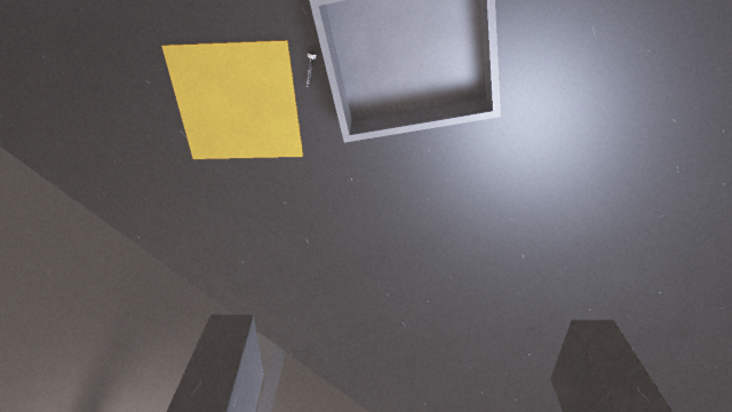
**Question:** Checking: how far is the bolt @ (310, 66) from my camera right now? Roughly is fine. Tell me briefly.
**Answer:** Close to 37 cm.

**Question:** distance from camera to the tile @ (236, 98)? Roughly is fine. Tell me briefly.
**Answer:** 39 cm, roughly.

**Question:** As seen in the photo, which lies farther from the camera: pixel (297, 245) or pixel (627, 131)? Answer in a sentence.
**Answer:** It's pixel (297, 245).

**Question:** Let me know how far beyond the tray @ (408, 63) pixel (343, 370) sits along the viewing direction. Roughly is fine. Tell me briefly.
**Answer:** About 21 cm further away.

